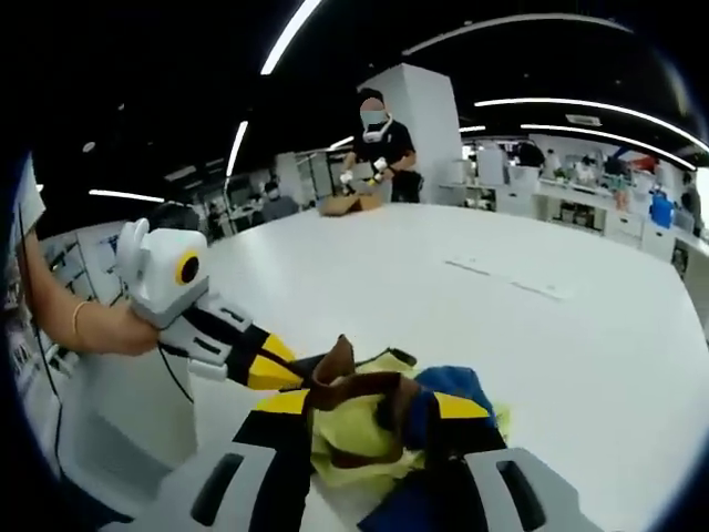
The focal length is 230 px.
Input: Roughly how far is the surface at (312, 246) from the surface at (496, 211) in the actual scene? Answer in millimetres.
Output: Somewhere around 2065 millimetres.
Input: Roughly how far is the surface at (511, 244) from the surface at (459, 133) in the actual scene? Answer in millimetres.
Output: Somewhere around 3125 millimetres.
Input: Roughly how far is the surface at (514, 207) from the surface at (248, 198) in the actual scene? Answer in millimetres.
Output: Somewhere around 5396 millimetres.
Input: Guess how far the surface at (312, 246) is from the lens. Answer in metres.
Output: Looks like 0.820 metres.
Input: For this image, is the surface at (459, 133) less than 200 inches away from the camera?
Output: yep
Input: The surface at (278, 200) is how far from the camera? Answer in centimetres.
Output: The depth is 287.8 centimetres.
